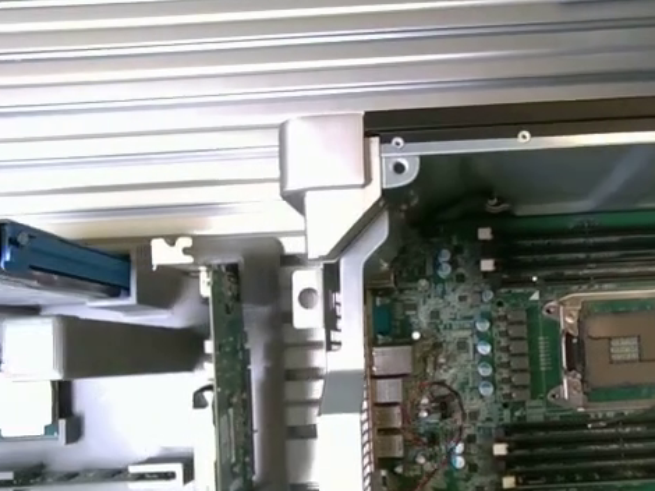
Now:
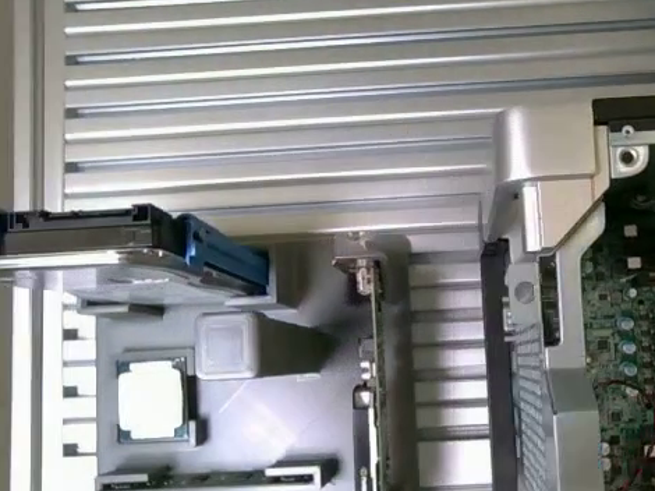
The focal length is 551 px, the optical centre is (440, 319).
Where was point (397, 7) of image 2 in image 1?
[274, 11]
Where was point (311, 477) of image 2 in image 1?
[173, 474]
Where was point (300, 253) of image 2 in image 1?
hidden
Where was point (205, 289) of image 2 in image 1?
[54, 291]
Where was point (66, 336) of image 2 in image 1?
out of view
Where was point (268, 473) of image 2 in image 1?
[131, 470]
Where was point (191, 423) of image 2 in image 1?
[61, 421]
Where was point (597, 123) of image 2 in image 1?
[368, 135]
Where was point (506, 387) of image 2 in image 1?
hidden
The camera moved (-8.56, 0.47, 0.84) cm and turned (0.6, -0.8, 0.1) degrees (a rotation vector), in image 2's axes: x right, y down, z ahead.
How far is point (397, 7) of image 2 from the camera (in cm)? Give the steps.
Same point in image 1: (274, 11)
Lens distortion: small
Without the rotation = (274, 11) rotated by (-0.6, 0.8, -0.1) degrees = (283, 20)
Shift in x = 283 - 397 = -114 px
Pixels from centre = 283 - 440 = -157 px
Depth = (focal length * move right - pixels from centre * move ahead) / shift = (551 * (-8.56) - (-157) * 0.84) / (-114) = (-4716.56 - (-131.88)) / (-114) = -4584.68 / (-114) = 40.2 cm
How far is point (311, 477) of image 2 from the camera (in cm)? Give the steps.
Same point in image 1: (173, 474)
Lens distortion: small
Without the rotation = (173, 474) rotated by (-0.6, 0.8, -0.1) degrees = (182, 480)
Shift in x = 182 - 311 = -129 px
Pixels from centre = 182 - 440 = -258 px
Depth = (focal length * move right - pixels from centre * move ahead) / shift = (551 * (-8.56) - (-258) * 0.84) / (-129) = (-4716.56 - (-216.72)) / (-129) = -4499.84 / (-129) = 34.9 cm
